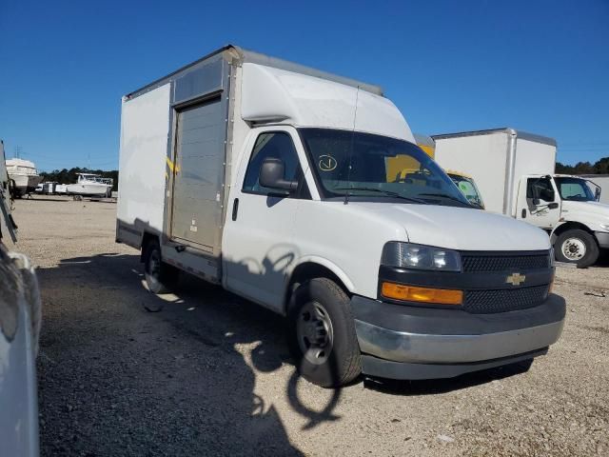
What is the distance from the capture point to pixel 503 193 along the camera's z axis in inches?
490

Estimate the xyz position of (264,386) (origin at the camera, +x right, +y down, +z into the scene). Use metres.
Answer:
(-0.32, 1.26, 3.88)

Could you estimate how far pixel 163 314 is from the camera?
5848 mm

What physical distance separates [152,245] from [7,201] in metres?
1.98

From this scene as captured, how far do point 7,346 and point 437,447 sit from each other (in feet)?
8.59

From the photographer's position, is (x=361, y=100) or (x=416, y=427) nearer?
(x=416, y=427)

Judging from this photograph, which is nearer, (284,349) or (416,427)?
(416,427)

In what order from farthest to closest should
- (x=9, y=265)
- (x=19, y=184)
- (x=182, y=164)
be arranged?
(x=19, y=184) > (x=182, y=164) > (x=9, y=265)

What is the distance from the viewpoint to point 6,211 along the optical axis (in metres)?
4.70

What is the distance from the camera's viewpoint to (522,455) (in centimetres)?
305

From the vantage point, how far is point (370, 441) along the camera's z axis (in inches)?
124

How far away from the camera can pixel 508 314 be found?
139 inches

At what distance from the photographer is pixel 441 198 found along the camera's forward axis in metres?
4.40

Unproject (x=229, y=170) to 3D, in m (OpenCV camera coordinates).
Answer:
(-0.77, -0.59, 4.97)

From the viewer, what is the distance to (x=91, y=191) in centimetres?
3788

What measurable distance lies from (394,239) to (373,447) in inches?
52.9

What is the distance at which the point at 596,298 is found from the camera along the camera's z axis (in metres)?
8.07

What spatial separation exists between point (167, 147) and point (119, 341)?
8.55 feet

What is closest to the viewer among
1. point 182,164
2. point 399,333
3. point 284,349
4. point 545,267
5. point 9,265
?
point 9,265

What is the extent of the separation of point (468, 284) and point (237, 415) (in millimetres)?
1850

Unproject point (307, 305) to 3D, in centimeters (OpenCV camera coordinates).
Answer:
(3, 61, 387)

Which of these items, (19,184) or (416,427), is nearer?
(416,427)

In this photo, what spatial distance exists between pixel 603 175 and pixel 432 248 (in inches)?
855
